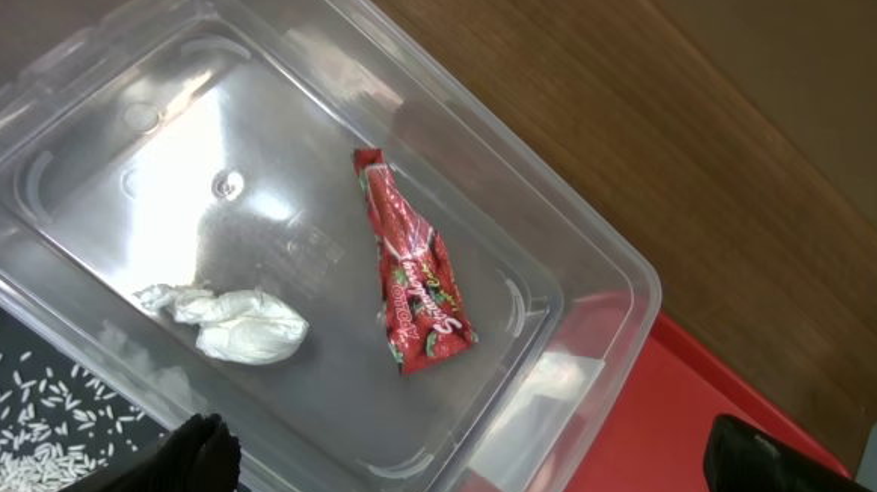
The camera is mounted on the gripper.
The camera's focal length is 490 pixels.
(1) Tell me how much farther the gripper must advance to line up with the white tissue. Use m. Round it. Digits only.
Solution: 0.14
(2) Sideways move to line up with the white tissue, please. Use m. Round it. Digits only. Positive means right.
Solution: -0.11
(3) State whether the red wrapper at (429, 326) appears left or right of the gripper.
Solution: left
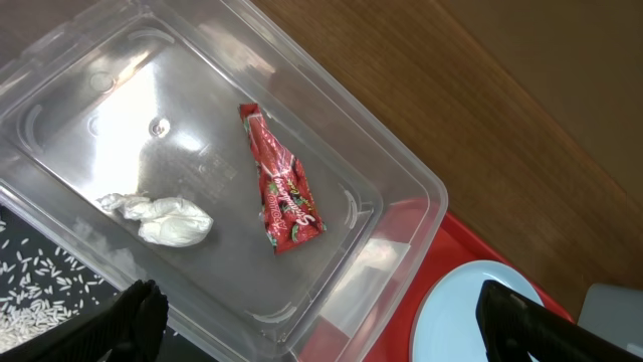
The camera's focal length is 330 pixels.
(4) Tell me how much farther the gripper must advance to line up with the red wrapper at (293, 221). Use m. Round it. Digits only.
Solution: 0.18
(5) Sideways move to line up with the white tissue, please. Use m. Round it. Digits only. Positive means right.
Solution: -0.11
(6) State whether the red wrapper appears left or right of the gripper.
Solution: left
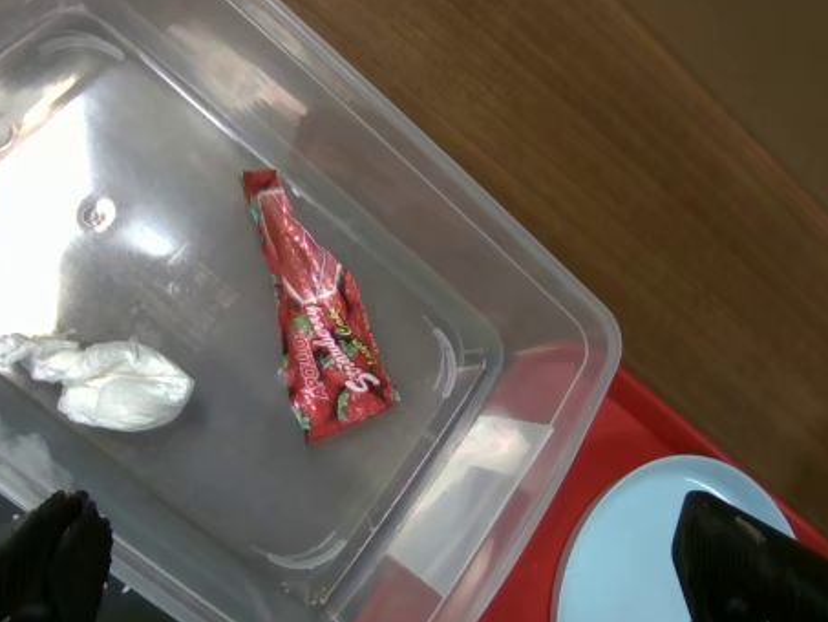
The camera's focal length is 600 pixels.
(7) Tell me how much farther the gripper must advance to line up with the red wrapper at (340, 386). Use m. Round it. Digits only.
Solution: 0.18
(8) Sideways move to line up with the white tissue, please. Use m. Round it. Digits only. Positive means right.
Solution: -0.11
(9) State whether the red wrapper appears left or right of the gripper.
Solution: left
